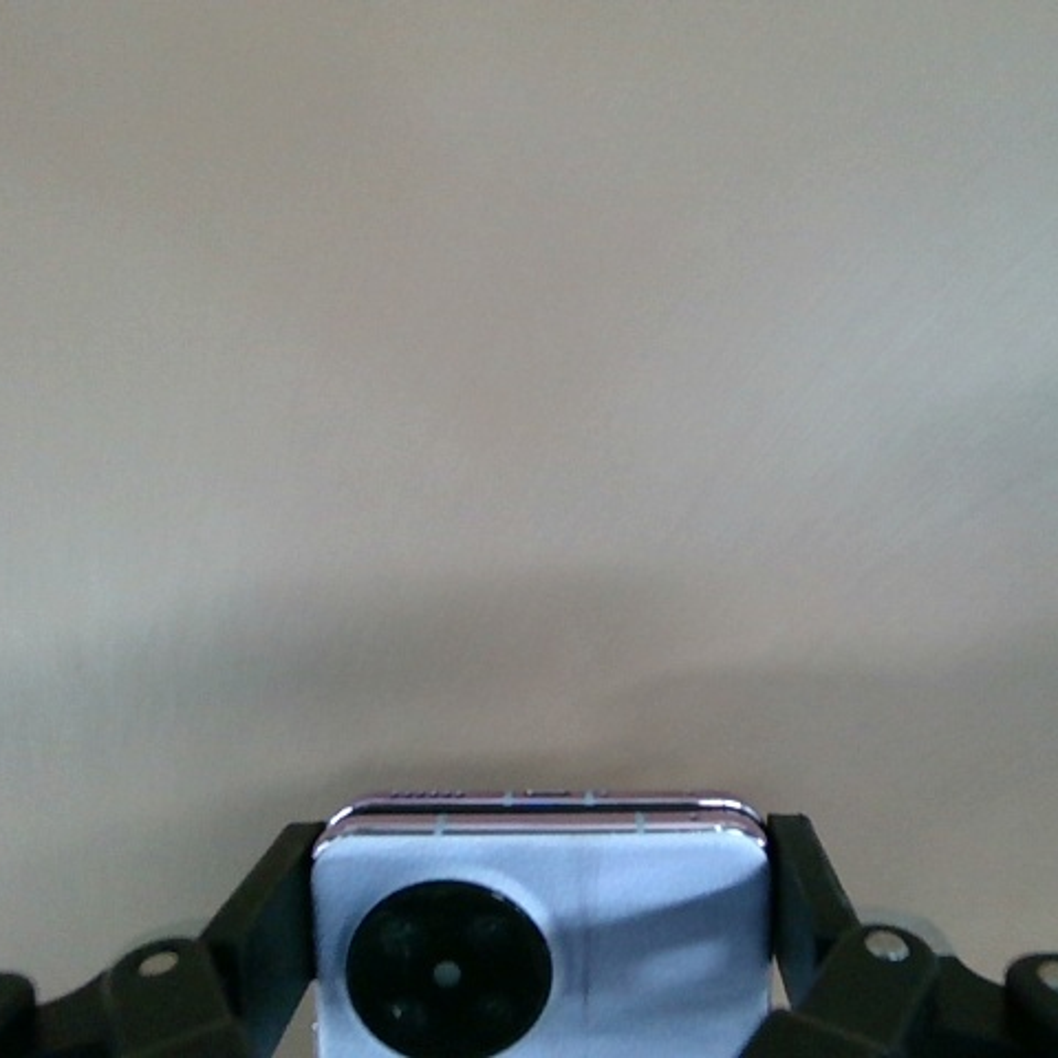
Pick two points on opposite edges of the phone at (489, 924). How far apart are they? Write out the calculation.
Physical size: about 7.4 cm
Edge pixels: (316, 924), (768, 924)
Size in the image = 768 - 316 = 452 px
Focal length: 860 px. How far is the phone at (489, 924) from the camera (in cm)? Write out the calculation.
Distance = focal length * physical size / size in the image = 860 * 7.4 / 452 = 14.1 cm
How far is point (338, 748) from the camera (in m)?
0.233
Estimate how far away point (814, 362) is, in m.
0.229
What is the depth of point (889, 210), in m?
0.228
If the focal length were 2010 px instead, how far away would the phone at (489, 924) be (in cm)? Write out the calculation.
Distance = focal length * physical size / size in the image = 2010 * 7.4 / 452 = 32.9 cm
